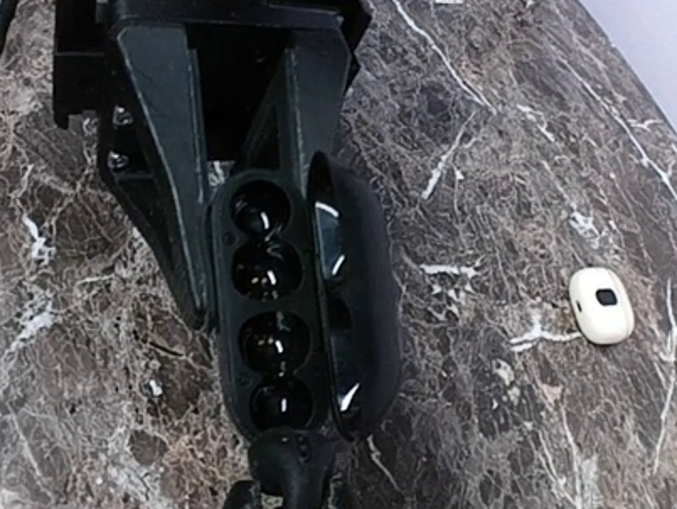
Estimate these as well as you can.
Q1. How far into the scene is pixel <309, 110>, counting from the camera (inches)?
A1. 6.0 in

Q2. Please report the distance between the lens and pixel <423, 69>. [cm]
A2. 45.1 cm

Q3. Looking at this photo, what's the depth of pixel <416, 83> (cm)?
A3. 43.8 cm

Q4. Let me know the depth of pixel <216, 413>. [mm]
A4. 258 mm

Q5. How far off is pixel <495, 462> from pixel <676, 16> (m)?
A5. 0.572 m

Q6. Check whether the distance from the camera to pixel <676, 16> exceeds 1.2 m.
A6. no

